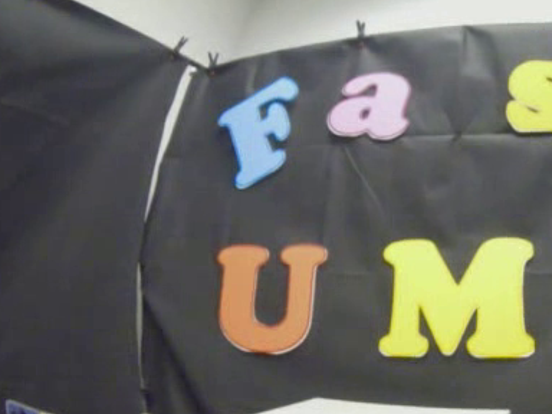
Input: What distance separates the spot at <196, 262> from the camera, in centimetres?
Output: The depth is 131.2 centimetres.
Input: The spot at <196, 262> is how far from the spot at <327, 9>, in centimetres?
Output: Straight line: 145.7 centimetres.
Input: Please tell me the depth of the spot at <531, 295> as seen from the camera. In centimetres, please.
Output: The depth is 84.1 centimetres.
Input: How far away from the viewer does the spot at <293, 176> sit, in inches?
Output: Somewhere near 49.6 inches.
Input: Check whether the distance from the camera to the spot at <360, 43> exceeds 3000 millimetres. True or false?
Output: False
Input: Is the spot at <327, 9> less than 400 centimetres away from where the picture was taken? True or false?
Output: True
